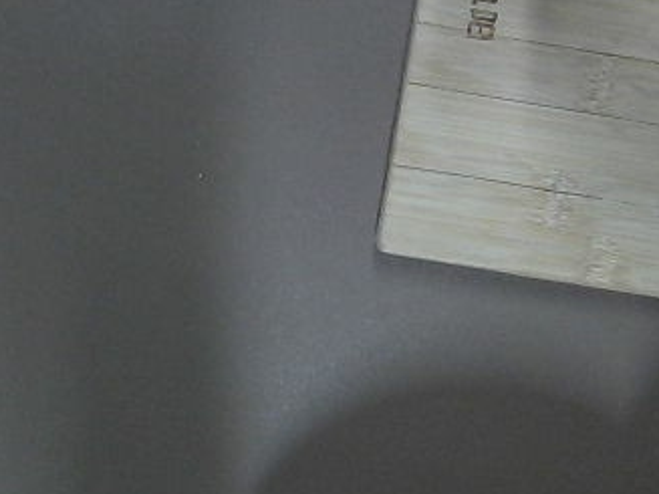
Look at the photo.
point (x=442, y=329) range from camera:
36.8 cm
point (x=307, y=311) distance from lens:
36.7 cm
distance from point (x=442, y=55) to point (x=307, y=311):
11.2 cm
